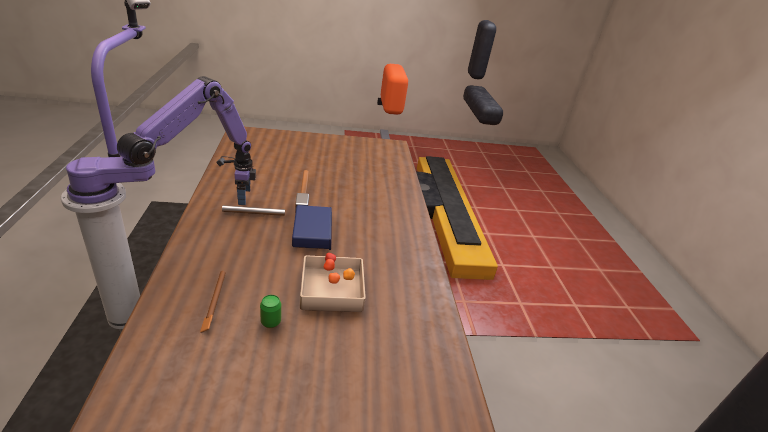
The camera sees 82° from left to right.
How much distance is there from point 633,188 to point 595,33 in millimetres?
1608

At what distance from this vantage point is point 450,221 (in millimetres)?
3034

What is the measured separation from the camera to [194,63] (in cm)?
404.6

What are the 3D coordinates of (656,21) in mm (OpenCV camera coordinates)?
(2145, -1531, 3495)

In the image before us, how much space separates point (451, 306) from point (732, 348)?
7.036 feet

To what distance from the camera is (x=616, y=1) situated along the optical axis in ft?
13.132

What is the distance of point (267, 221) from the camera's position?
1.739 m

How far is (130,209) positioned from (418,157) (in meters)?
2.376

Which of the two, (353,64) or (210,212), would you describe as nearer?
(210,212)

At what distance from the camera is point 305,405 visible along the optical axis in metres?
1.115

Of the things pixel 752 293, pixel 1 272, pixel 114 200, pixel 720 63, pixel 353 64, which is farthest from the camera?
pixel 353 64

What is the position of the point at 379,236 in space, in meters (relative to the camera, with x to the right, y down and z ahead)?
(-0.018, 0.081, 1.755)

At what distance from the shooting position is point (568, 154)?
462.6 cm

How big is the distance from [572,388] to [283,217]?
1622 millimetres

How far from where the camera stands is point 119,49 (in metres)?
3.926

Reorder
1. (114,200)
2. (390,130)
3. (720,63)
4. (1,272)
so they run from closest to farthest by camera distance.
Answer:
(114,200), (1,272), (720,63), (390,130)

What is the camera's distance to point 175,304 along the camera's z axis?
1.330 m

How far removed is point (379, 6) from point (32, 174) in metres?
2.979

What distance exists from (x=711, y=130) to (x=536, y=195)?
1282mm

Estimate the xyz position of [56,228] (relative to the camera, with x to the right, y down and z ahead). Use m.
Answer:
(-1.954, 0.075, 2.649)

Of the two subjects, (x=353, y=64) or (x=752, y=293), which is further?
(x=353, y=64)

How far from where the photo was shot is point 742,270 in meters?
2.662
